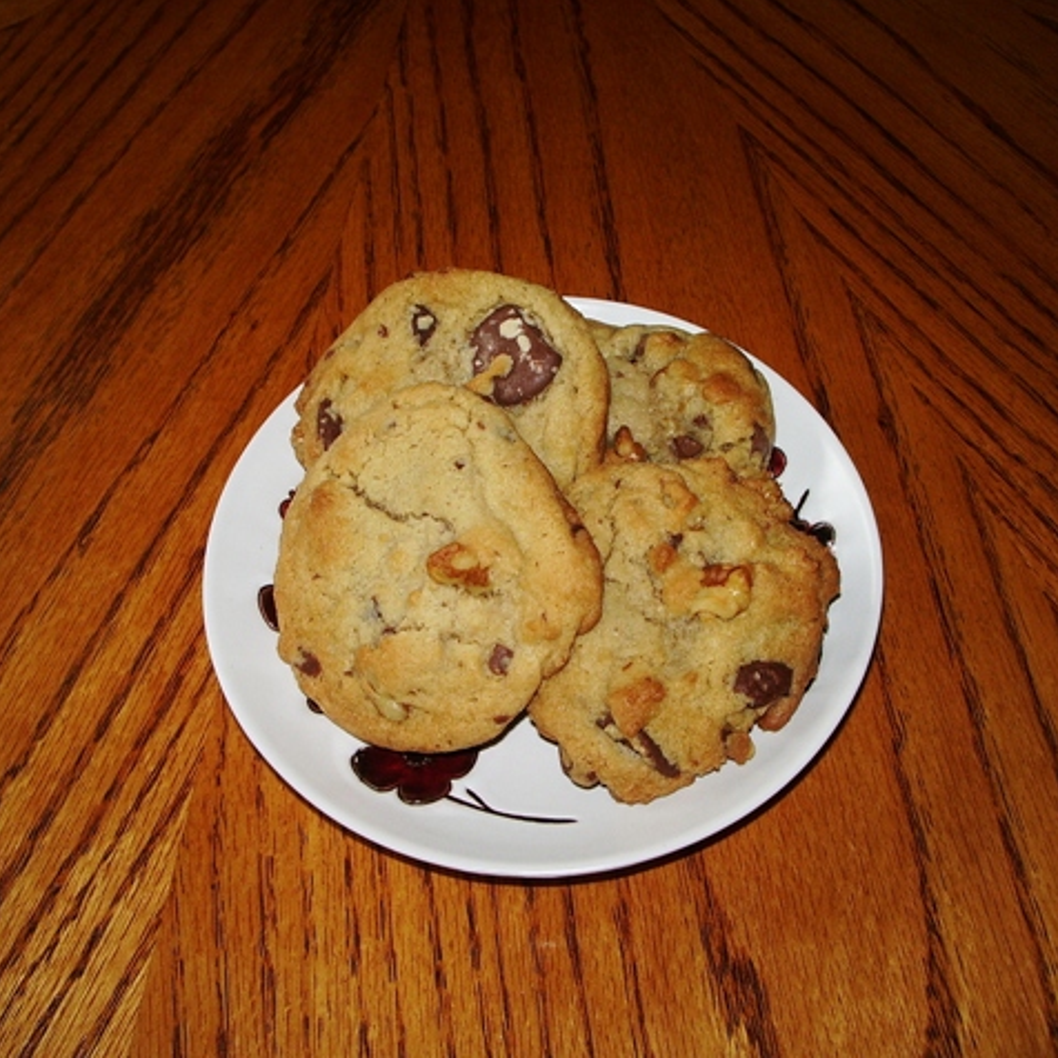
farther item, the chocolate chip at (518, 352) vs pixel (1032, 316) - pixel (1032, 316)
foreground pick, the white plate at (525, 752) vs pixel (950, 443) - the white plate at (525, 752)
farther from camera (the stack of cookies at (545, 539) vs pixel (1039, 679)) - pixel (1039, 679)
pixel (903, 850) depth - 0.393 m
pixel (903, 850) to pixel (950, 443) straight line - 0.144 m
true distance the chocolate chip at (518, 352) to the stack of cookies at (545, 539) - 0.061 m
